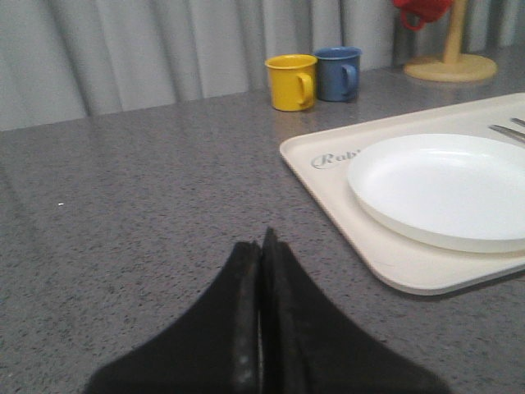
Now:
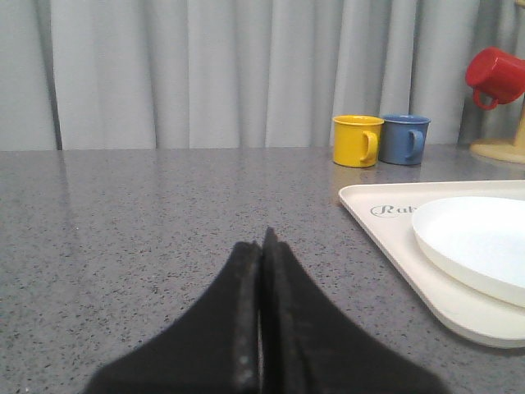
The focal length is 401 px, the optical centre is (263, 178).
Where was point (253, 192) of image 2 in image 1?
[196, 158]
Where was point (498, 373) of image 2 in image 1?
[429, 320]
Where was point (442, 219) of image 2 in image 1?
[378, 164]
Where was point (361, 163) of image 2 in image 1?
[300, 107]
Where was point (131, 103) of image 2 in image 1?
[47, 73]
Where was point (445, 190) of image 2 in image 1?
[380, 126]
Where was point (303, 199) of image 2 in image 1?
[247, 159]
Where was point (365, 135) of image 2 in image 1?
[299, 78]
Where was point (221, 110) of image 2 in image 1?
[148, 66]
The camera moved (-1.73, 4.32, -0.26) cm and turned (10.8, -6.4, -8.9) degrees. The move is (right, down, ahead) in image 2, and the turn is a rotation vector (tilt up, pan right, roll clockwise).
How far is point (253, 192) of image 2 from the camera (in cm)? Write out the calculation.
Same point in image 1: (196, 158)
Lens distortion: small
With the camera's turn undone = (196, 158) rotated by (-10.8, 6.4, 8.9) degrees = (239, 227)
Disparity in y = 227 - 192 = 35 px
Pixels from centre = 227 - 178 = 49 px
Depth = (focal length · move down - pixels from centre · move ahead) / disparity = (401 · 4.32 - 49 · (-0.26)) / 35 = (1732.32 - (-12.74)) / 35 = 1745.06 / 35 = 49.9 cm
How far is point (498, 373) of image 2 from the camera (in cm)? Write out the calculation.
Same point in image 1: (429, 320)
Lens distortion: small
With the camera's turn undone = (429, 320) rotated by (-10.8, 6.4, 8.9) degrees = (470, 456)
Disparity in y = 456 - 373 = 83 px
Pixels from centre = 456 - 178 = 278 px
Depth = (focal length · move down - pixels from centre · move ahead) / disparity = (401 · 4.32 - 278 · (-0.26)) / 83 = (1732.32 - (-72.28)) / 83 = 1804.6 / 83 = 21.7 cm
